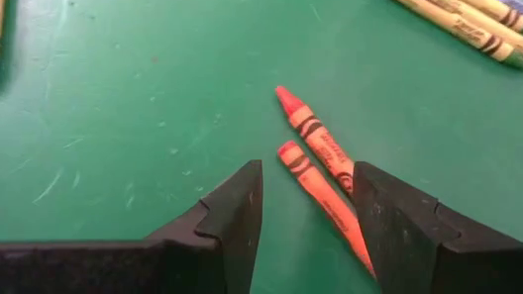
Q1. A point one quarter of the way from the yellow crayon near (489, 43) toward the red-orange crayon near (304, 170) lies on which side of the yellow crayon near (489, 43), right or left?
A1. Left

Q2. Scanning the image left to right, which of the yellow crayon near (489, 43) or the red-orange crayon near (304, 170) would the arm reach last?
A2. The yellow crayon

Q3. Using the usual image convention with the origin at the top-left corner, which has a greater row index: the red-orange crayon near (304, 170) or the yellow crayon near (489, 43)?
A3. The red-orange crayon

